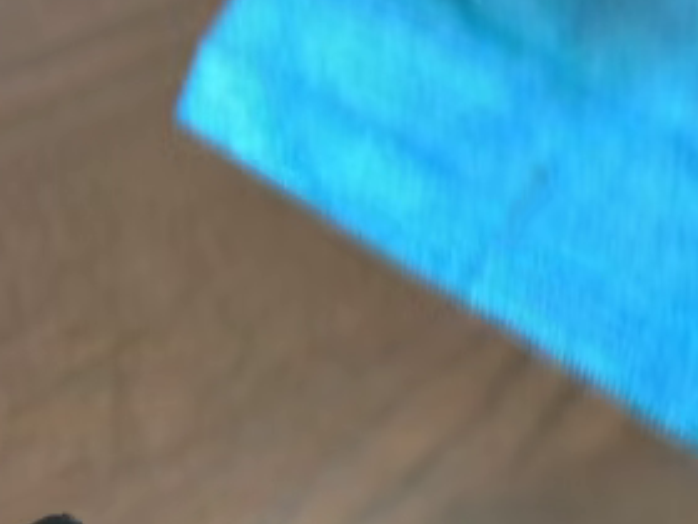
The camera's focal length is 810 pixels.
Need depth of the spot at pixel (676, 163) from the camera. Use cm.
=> 29
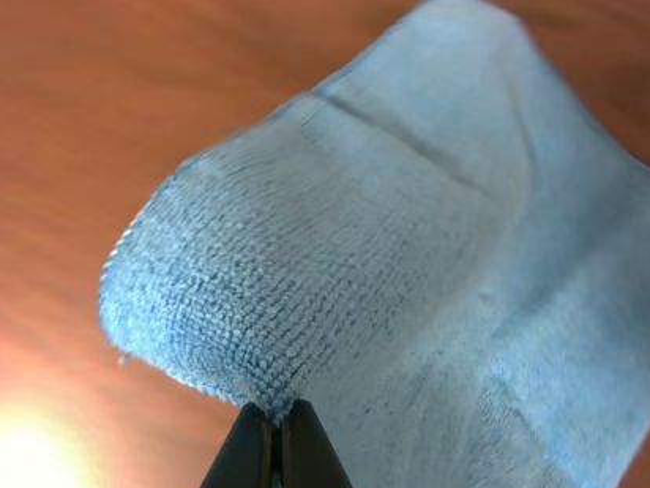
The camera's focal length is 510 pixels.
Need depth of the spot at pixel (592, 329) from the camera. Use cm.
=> 27
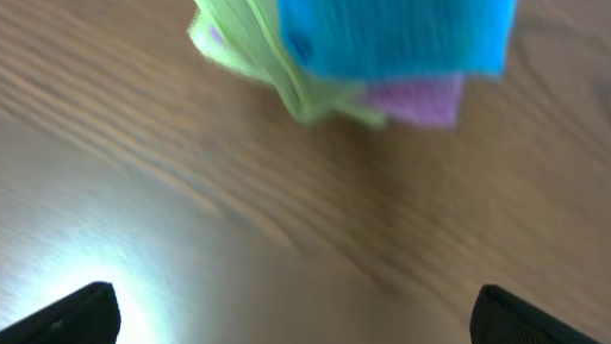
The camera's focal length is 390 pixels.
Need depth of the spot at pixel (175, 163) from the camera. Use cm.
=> 27
